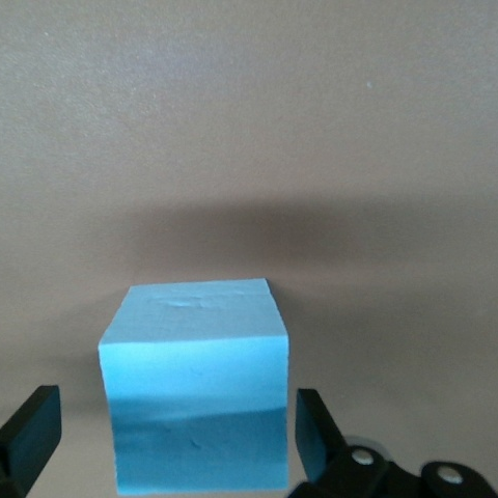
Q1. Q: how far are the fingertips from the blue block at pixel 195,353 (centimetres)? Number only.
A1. 4.7

